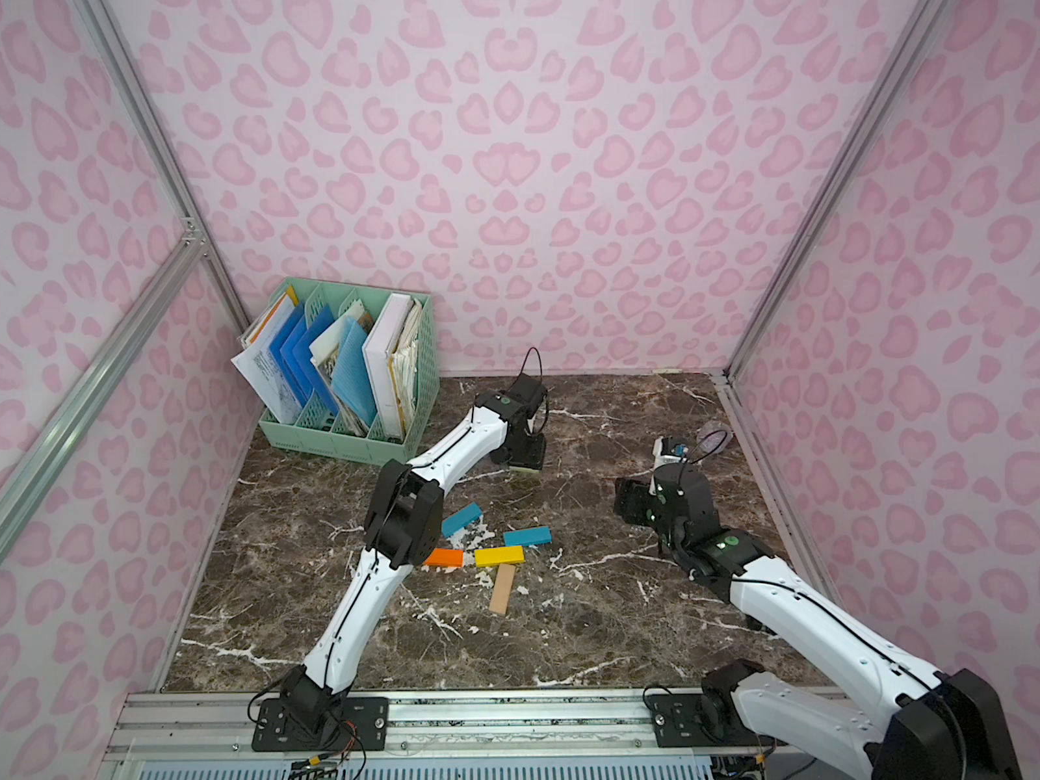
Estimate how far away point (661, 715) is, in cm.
74.8
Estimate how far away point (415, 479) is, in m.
0.659
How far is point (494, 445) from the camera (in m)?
0.765
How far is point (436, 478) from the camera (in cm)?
65.2
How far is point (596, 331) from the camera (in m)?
1.184
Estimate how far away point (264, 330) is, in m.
0.967
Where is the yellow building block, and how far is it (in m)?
(512, 554), 0.916 m
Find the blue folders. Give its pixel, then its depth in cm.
(292, 347), 98.1 cm
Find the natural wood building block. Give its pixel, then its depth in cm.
(500, 600), 87.0 cm
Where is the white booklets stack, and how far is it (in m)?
(390, 342), 0.938 m
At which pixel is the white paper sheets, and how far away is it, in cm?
(253, 359), 93.8 cm
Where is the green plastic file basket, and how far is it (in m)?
(344, 370), 0.925 m
